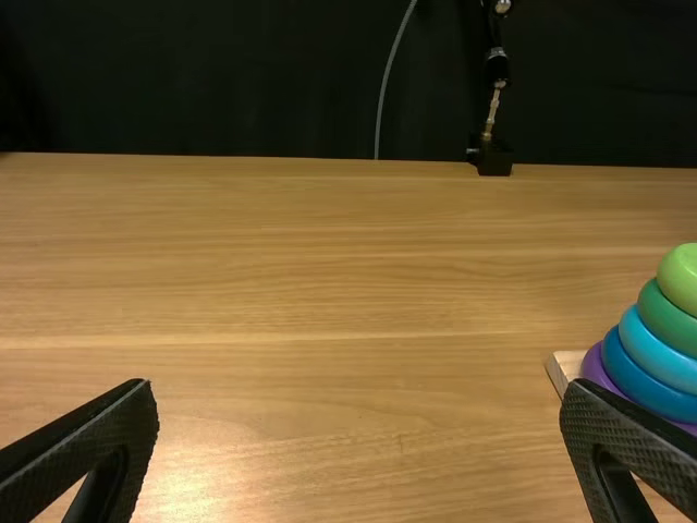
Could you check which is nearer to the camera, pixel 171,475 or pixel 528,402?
Pixel 171,475 sits closer.

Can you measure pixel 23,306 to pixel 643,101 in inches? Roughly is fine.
It comes to 34 inches.

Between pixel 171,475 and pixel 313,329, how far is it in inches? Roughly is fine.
About 5 inches, straight-line.

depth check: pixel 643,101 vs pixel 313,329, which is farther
The farther one is pixel 643,101.

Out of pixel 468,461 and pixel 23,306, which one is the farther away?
That's pixel 23,306.

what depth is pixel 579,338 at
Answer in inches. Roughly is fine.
13 inches.

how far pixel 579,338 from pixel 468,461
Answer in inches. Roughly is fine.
roughly 6 inches

